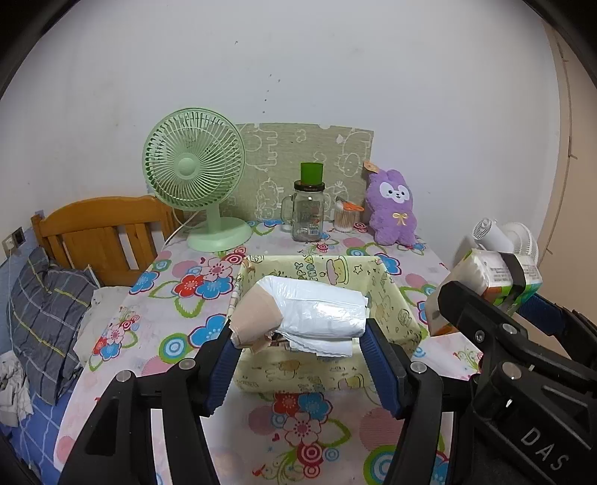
Input: What's the camera depth reading for the green fan located at (197,175)?
Output: 376 millimeters
Input: Check which of the yellow cartoon-print fabric bin located at (399,309) and the purple plush rabbit located at (392,208) is farther from the camera.
Output: the purple plush rabbit
Input: How far from the camera would you say the point at (225,100) is?
Output: 479 millimeters
